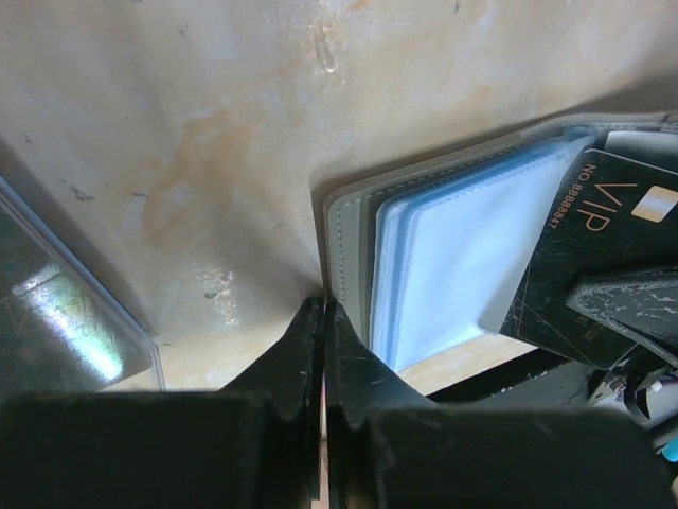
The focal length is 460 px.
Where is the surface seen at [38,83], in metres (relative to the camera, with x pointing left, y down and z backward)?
(0.051, -0.029, -0.075)

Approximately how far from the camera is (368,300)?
0.495ft

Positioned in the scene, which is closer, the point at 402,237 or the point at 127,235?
the point at 127,235

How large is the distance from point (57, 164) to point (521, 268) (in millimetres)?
145

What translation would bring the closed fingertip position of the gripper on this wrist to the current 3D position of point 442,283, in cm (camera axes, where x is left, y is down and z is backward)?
(-3.9, -1.0, -0.3)

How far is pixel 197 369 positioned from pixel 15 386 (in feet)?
0.17

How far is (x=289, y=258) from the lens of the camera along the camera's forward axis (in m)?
0.13

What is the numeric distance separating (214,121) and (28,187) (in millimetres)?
39

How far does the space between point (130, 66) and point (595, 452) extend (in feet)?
0.28

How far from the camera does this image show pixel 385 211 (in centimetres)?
12.1

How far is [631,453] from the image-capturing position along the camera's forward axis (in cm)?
3.2

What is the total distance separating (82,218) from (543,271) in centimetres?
14.6

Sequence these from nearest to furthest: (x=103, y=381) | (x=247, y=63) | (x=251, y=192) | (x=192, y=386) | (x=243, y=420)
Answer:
1. (x=243, y=420)
2. (x=247, y=63)
3. (x=251, y=192)
4. (x=103, y=381)
5. (x=192, y=386)

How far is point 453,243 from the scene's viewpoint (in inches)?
5.47

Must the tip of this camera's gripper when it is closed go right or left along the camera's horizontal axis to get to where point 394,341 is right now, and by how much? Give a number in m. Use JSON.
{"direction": "right", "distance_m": 0.026}

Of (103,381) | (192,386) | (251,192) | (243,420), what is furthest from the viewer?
(192,386)

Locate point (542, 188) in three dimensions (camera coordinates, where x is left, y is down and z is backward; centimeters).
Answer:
(-6.0, -2.0, -13.7)

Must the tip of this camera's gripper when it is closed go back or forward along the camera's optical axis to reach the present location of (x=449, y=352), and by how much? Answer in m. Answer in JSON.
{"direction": "forward", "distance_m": 0.068}

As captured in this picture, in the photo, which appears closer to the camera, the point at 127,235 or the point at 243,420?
the point at 243,420

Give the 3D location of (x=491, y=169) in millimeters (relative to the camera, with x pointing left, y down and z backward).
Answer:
(-41, -23, -126)

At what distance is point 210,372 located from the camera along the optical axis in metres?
0.15

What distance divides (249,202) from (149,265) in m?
0.03

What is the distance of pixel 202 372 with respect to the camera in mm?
152

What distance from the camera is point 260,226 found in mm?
117

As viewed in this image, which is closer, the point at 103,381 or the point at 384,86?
the point at 384,86

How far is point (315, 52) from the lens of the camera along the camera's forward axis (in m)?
0.09

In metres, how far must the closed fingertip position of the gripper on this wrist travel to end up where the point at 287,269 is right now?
0.02
